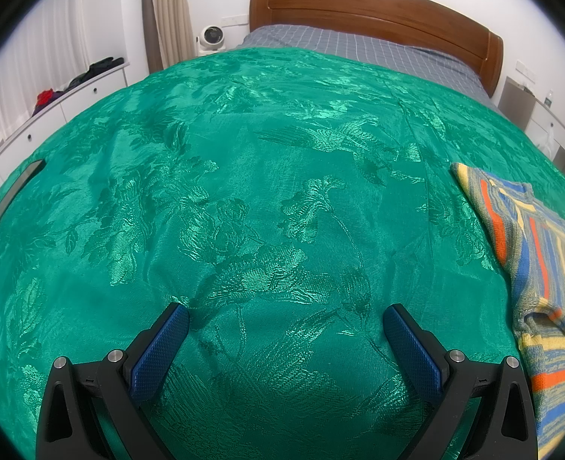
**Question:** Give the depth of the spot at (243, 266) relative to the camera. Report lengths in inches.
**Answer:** 4.1 inches

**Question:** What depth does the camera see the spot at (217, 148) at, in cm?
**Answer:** 16.4 centimetres

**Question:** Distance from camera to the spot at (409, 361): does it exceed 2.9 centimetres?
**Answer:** yes

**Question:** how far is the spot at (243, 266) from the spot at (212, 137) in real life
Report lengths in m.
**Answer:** 0.124 metres

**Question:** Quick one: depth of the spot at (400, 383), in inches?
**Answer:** 2.7 inches

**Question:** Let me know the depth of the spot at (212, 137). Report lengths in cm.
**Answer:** 17.5 centimetres

